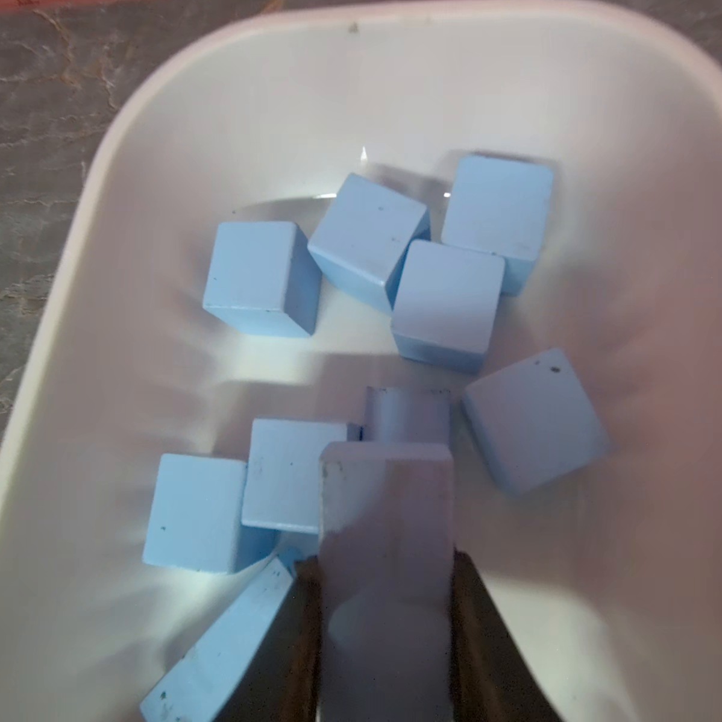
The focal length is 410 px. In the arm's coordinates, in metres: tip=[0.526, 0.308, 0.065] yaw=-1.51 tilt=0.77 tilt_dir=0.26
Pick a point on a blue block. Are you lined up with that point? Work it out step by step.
Blue block: at (386, 499)
Spot straight below the gripper: (380, 584)
Offset right in the image ≈ 0.005 m
Offset up in the image ≈ 0.018 m
Image right, in the arm's axes = (cos(yaw), sin(yaw)) = (cos(-1.51), sin(-1.51)) = (0.061, -0.998)
Image up, in the arm's axes = (-sin(yaw), cos(yaw)) = (0.998, 0.061)
Move = offset right · image right + offset up · image up = 0.005 · (0.061, -0.998) + 0.018 · (0.998, 0.061) = (0.018, -0.004) m
Target = tip + move = (0.526, 0.308) + (0.018, -0.004) = (0.544, 0.304) m
Distance to move = √(0.018² + (-0.004)²) = 0.018 m
Lined up (within 0.02 m)? 0.018 < 0.02, so yes
